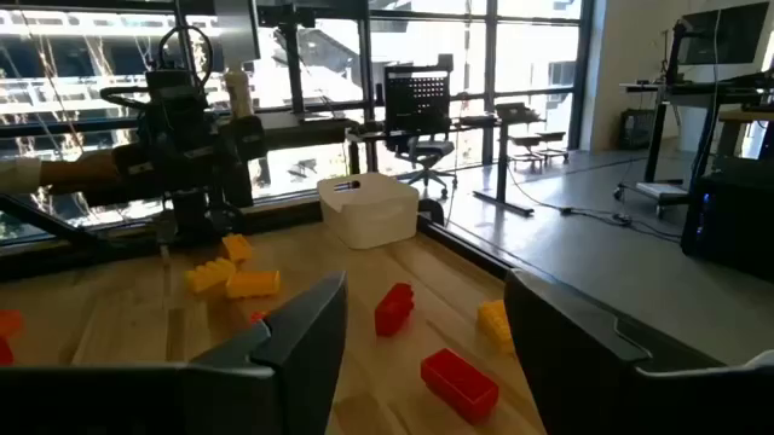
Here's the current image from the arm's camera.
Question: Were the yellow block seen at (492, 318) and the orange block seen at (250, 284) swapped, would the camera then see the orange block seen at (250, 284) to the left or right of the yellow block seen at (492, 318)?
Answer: right

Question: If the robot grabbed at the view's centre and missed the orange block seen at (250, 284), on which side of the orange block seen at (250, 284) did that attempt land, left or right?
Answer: right

